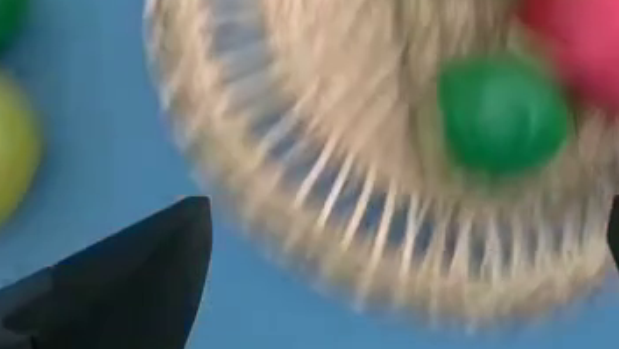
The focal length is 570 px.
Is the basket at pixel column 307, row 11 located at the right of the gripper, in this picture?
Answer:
No
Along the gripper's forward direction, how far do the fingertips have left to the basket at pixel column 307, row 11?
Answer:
23.1 centimetres
